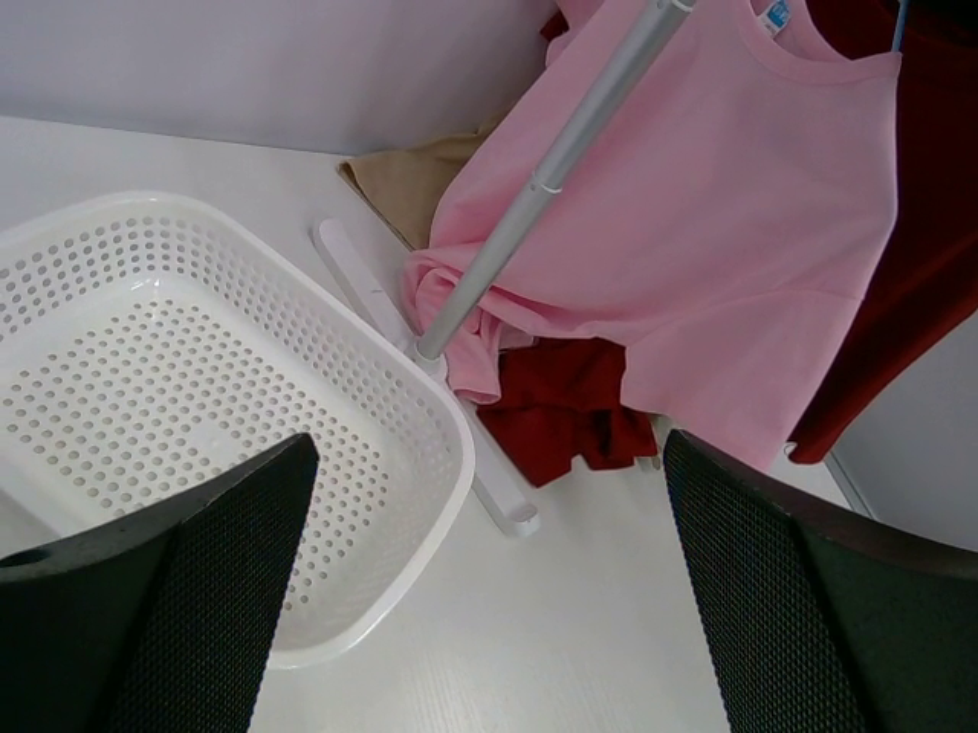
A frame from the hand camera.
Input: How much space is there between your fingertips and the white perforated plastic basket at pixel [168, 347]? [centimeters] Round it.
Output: Around 43 centimeters, I'd say.
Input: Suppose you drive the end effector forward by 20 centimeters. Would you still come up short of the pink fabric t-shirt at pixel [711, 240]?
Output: Yes.
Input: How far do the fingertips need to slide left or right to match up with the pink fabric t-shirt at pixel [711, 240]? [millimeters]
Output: I'd say 156 millimeters right.
